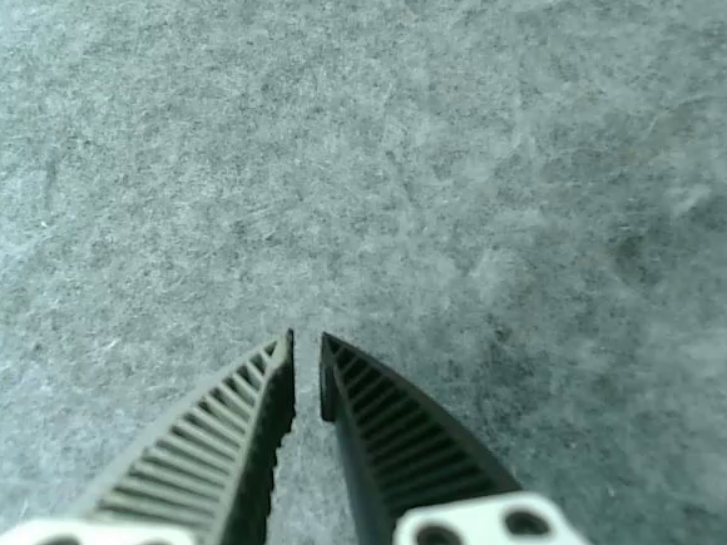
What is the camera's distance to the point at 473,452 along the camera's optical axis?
8.8 centimetres

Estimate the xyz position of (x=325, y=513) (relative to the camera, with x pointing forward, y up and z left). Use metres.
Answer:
(0.162, -0.068, 0.011)

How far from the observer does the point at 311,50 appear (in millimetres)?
198

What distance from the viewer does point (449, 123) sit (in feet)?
0.616

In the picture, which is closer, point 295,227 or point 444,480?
point 444,480

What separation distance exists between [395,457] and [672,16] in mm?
179

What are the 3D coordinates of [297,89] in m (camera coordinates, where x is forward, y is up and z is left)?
(0.196, 0.064, 0.023)

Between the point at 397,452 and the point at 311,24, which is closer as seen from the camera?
the point at 397,452

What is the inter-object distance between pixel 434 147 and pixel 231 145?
69 millimetres

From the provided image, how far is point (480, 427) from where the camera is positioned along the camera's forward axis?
6.59 inches

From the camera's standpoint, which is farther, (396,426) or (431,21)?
(431,21)

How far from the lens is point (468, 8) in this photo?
196 millimetres

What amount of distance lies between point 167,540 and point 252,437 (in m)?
0.027

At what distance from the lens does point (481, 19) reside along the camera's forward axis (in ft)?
0.637

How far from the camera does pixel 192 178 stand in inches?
7.60

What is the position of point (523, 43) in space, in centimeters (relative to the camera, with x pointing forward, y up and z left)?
(19.1, 7.7, -5.4)

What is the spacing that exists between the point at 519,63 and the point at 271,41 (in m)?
0.086

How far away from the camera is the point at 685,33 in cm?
18.6

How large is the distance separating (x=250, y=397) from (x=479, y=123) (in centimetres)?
12.5

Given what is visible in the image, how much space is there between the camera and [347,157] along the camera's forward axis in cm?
18.9
